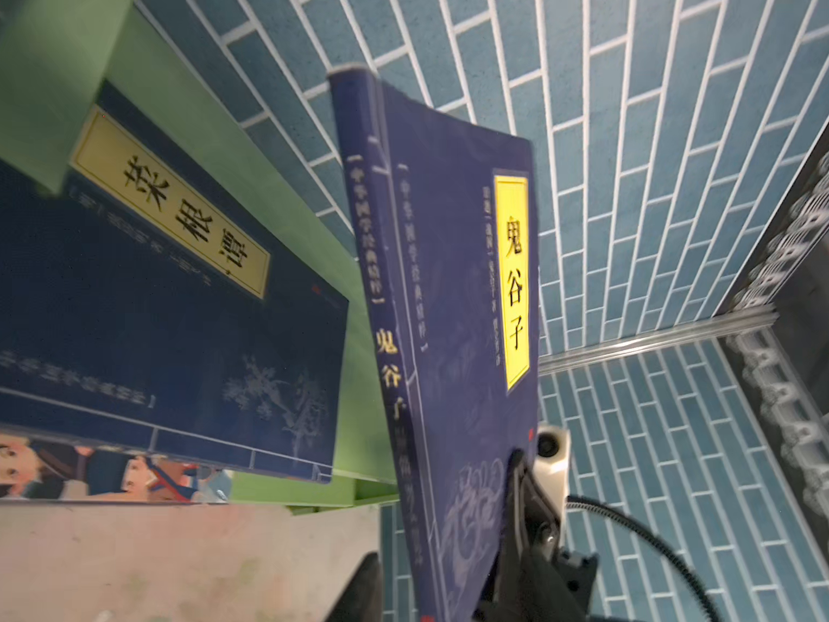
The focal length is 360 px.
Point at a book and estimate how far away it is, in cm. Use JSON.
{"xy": [143, 329], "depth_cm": 14.6}
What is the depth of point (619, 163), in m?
0.473
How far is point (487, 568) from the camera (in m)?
0.161
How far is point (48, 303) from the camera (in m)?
0.119
